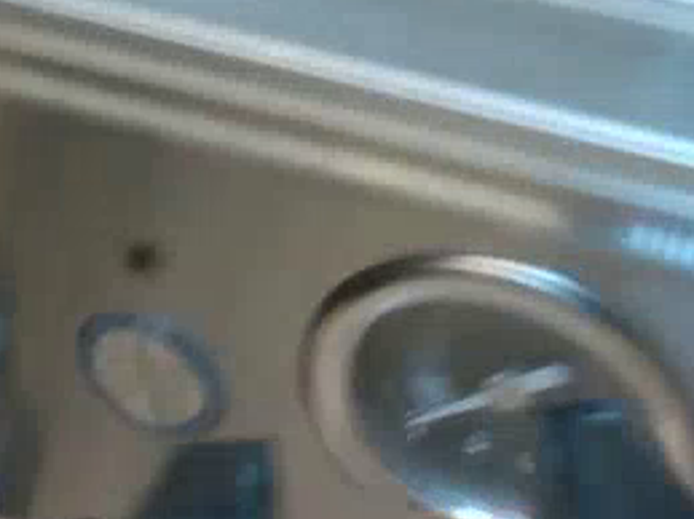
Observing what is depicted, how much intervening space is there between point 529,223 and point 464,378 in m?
0.029

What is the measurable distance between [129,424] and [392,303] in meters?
0.048

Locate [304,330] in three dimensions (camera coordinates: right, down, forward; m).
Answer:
(-0.005, 0.008, 0.186)

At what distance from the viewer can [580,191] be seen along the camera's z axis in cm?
15.8

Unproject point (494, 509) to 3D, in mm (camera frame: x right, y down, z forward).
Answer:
(18, 30, 196)

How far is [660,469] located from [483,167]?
0.043 m

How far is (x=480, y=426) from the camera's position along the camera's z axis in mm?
191

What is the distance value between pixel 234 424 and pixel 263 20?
0.187ft

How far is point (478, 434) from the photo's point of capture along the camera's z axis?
0.191 m

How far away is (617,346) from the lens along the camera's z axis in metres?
0.170

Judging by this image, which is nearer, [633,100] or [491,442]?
[633,100]

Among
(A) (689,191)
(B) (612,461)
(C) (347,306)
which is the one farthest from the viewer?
(C) (347,306)

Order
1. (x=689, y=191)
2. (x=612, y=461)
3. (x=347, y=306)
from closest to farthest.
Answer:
(x=612, y=461)
(x=689, y=191)
(x=347, y=306)

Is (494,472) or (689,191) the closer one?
(689,191)

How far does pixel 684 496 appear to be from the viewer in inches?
4.82

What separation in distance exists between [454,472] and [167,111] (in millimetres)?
57

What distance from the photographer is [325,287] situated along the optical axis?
180 millimetres

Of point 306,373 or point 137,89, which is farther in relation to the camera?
point 306,373

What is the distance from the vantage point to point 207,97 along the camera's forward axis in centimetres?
16.8

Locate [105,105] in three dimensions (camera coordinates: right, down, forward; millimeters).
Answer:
(-26, -16, 173)

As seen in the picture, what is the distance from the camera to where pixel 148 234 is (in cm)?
18.4

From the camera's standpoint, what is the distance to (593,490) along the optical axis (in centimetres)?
12.4

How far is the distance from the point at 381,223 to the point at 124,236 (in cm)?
3.3
